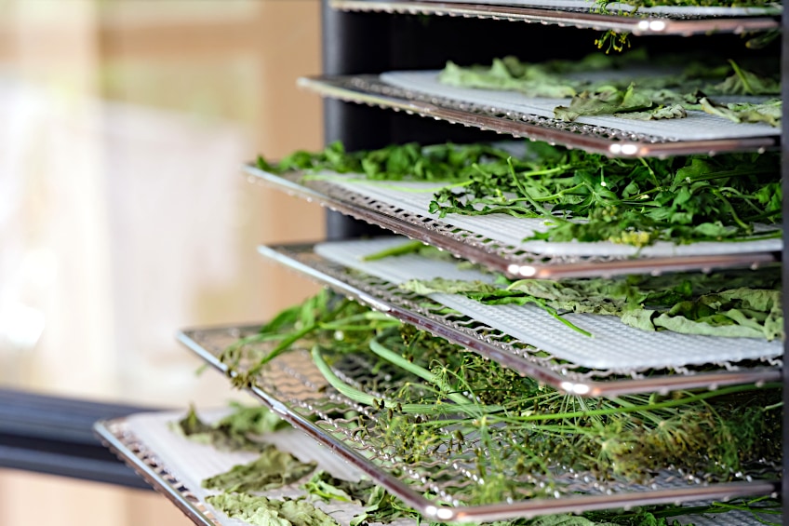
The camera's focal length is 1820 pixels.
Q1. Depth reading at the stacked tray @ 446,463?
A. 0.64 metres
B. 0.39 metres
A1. A.

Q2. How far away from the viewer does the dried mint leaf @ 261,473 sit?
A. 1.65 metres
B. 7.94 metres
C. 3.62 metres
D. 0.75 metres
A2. D.

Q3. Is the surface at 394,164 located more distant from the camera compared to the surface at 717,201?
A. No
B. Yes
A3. B.

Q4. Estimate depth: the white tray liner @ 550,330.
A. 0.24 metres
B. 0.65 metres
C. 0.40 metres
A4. B.

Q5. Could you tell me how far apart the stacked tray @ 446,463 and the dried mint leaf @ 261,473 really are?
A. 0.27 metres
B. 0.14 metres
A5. B.

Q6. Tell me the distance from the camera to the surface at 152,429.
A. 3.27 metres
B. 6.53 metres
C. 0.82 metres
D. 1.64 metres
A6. C.

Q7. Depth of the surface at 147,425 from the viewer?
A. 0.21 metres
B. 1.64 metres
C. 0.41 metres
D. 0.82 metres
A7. D.

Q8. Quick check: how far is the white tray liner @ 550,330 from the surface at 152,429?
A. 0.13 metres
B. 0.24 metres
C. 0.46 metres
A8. B.

